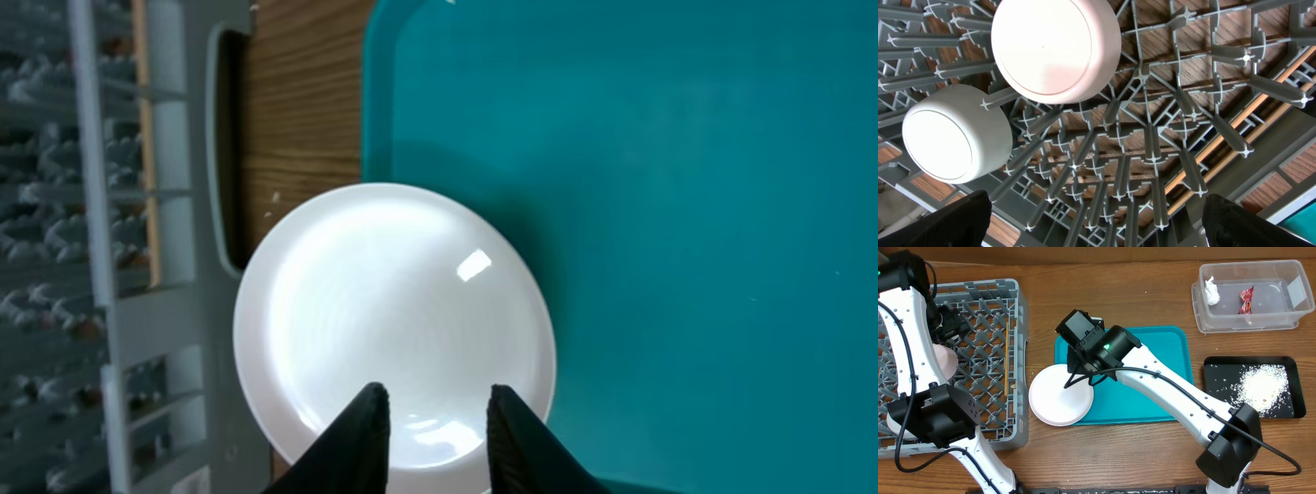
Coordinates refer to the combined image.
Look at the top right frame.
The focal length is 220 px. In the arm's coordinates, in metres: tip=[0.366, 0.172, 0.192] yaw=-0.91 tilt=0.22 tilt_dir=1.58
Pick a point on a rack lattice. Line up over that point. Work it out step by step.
Rack lattice: at (1152, 172)
Going straight down, the gripper lands at: (1123, 105)
Error right in the image: about 0.040 m
Error up in the image: about -0.090 m
Image right, in the arm's axes = (cos(yaw), sin(yaw)) = (cos(-0.91), sin(-0.91)) = (0.614, -0.790)
Image up, in the arm's axes = (-sin(yaw), cos(yaw)) = (0.790, 0.614)
Move = error right * image right + error up * image up = 0.040 * (0.614, -0.790) + (-0.090) * (0.790, 0.614) = (-0.047, -0.087) m
Target = tip + move = (0.366, 0.172) + (-0.047, -0.087) = (0.319, 0.085) m
Distance to move = sqrt((-0.047)^2 + (-0.087)^2) = 0.099 m
Lined up to begin with (within 0.02 m)? 0.099 >= 0.02, so no
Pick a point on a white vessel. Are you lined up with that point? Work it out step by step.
White vessel: at (957, 141)
Going straight down, the gripper lands at: (1123, 105)
Error right in the image: about -0.161 m
Error up in the image: about -0.026 m
Image right, in the arm's axes = (cos(yaw), sin(yaw)) = (cos(-0.91), sin(-0.91)) = (0.614, -0.790)
Image up, in the arm's axes = (-sin(yaw), cos(yaw)) = (0.790, 0.614)
Move = error right * image right + error up * image up = -0.161 * (0.614, -0.790) + (-0.026) * (0.790, 0.614) = (-0.119, 0.111) m
Target = tip + move = (0.366, 0.172) + (-0.119, 0.111) = (0.247, 0.283) m
Distance to move = sqrt((-0.119)^2 + 0.111^2) = 0.163 m
Lined up (within 0.02 m)? 0.163 >= 0.02, so no
